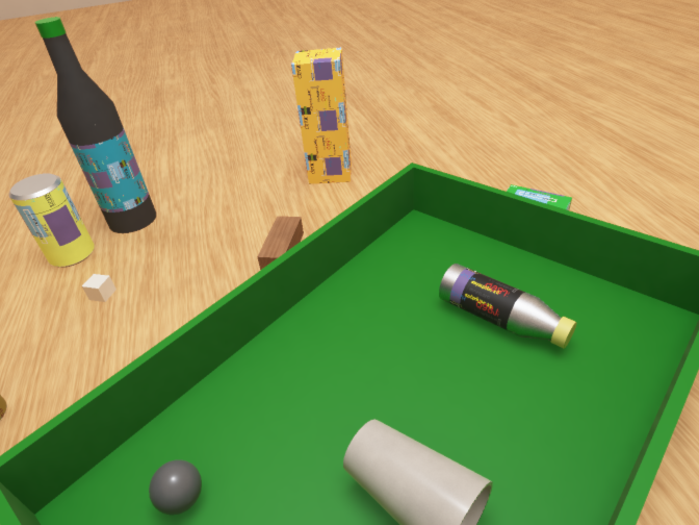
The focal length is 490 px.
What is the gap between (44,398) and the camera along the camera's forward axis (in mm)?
531

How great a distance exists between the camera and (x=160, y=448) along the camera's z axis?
0.47 meters

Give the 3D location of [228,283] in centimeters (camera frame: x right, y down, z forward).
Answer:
(-16.2, 2.8, 65.5)

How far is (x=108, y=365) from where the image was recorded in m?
0.56

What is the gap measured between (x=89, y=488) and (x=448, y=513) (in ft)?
1.06

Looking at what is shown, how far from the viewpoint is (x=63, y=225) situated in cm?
67.7

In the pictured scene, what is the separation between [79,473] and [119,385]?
90 millimetres

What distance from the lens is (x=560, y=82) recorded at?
43.20 inches

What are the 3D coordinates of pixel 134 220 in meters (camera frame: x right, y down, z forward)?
(-0.334, -0.066, 0.761)

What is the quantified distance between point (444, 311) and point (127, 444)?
1.195 feet

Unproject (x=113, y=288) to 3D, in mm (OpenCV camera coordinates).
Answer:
(-317, 34, 659)

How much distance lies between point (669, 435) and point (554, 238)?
0.969ft

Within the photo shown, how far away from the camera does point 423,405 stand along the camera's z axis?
0.48 meters

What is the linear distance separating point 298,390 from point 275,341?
3.00 inches

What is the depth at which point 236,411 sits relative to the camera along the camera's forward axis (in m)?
0.50

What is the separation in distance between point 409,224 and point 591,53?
848mm

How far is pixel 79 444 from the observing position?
1.438 feet

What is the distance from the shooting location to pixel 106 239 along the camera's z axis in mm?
761
